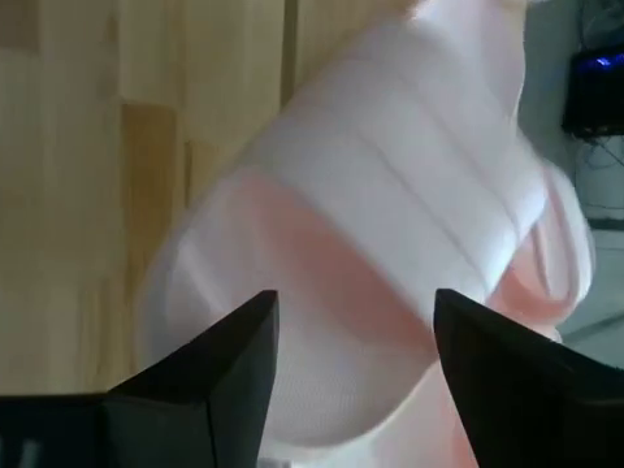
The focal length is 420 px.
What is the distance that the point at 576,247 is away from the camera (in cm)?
26.9

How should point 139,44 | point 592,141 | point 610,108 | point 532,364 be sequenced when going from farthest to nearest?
1. point 592,141
2. point 610,108
3. point 139,44
4. point 532,364

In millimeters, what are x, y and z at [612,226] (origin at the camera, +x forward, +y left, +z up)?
(2573, -1894, 45)

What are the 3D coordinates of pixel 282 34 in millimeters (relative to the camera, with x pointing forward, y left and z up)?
(355, 25, 169)

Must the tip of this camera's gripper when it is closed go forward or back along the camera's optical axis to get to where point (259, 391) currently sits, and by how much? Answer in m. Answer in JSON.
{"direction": "back", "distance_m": 0.023}

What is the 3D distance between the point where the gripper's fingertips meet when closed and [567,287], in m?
0.229

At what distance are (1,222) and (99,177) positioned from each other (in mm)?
61

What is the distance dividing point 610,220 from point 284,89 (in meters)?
2.934

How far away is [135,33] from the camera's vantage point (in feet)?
0.948

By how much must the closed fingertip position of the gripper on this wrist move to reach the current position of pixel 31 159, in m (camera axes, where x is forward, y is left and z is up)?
(0.152, 0.185, 0.065)

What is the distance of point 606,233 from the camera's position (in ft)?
8.801

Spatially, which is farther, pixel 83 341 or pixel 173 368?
pixel 83 341

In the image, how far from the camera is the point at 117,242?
293 mm

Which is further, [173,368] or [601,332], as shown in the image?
[601,332]

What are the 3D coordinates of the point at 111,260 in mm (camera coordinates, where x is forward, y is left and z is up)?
(292, 138, -18)

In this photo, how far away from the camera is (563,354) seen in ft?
0.228

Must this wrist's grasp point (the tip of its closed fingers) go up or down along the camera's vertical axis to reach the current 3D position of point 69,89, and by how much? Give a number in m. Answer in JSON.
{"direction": "up", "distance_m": 0.111}

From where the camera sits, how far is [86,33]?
27.2 centimetres

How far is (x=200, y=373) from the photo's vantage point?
0.065 m

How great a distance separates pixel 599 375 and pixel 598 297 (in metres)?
3.259

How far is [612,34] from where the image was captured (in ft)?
8.004

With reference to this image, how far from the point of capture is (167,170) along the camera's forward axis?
12.17 inches

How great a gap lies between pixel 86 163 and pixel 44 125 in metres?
0.031

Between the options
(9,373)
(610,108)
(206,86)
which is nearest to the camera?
(9,373)

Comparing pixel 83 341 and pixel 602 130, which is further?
pixel 602 130

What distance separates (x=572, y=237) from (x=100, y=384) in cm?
33.4

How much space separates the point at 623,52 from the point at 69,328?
9.594 feet
